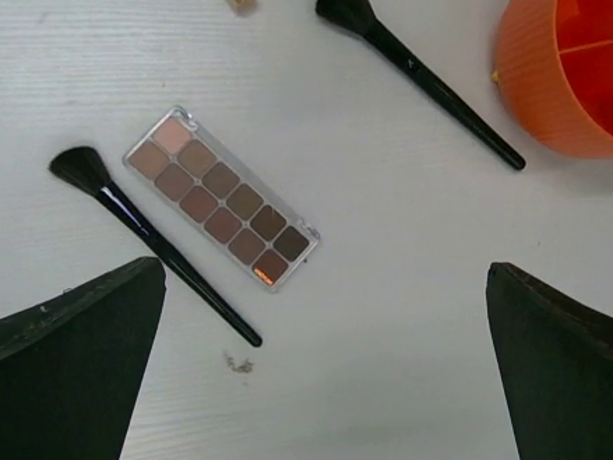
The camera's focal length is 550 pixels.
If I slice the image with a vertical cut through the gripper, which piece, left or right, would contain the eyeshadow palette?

left

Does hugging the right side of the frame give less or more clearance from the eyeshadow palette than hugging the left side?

more

